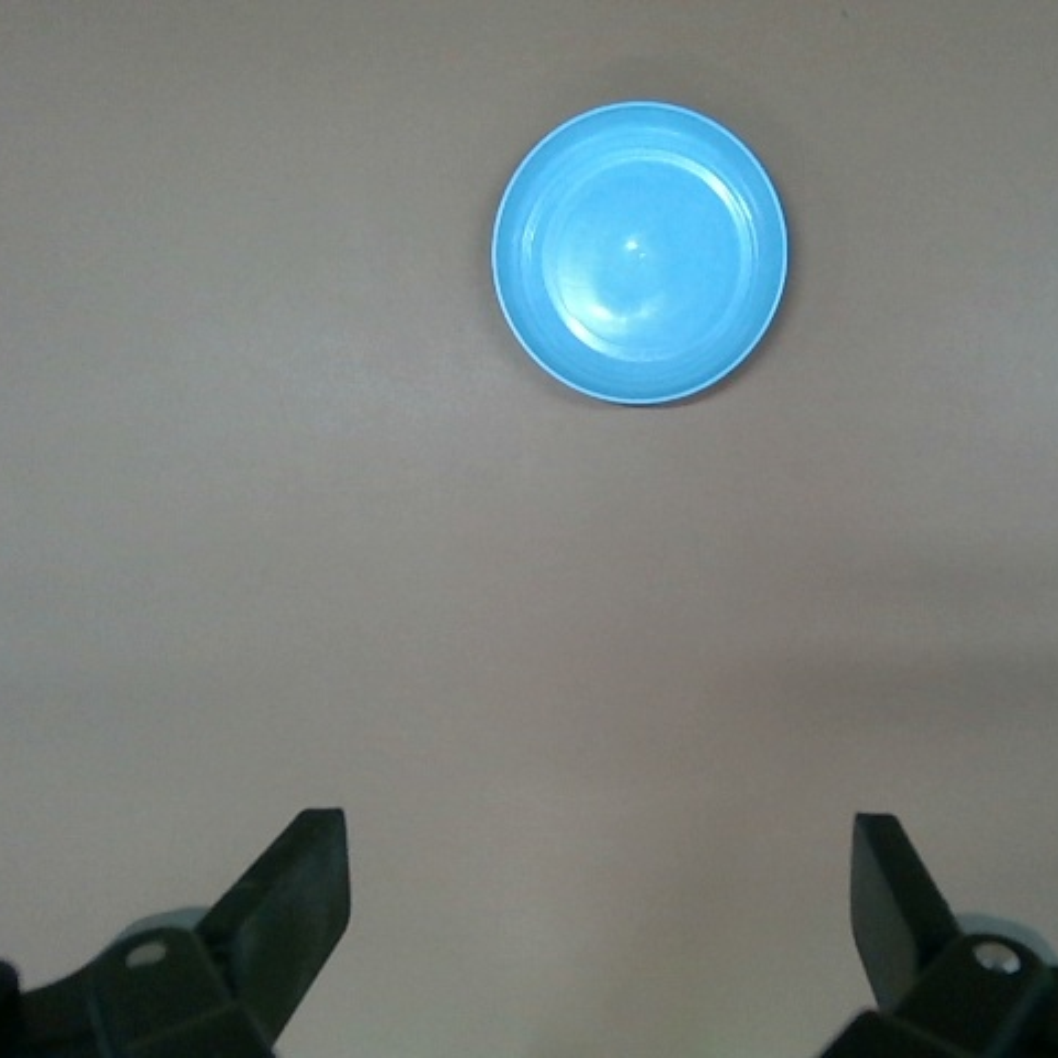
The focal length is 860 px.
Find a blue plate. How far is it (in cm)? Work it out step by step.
Position in the image: (638, 230)
Opposite edges: (639, 102), (639, 402)
Size in pixels = 402 - 102 = 300 px
Actual size ≈ 19.7 cm
Depth = focal length × actual size / size in pixels = 860 × 19.7 / 300 = 56.5 cm
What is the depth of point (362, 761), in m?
0.638
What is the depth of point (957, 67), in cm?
57.7
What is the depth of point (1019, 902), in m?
0.635
